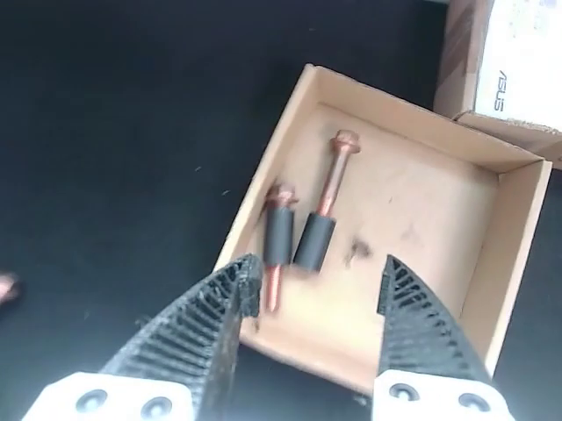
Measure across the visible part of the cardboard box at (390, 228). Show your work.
Actual span ≈ 17.2 cm
Edge pixels: (329, 378), (437, 115)
Apparent span = sqrt((437 - 329)^2 + (378 - 115)^2) = 284 px
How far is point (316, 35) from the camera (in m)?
0.306
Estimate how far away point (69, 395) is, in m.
0.074
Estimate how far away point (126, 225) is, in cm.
27.8
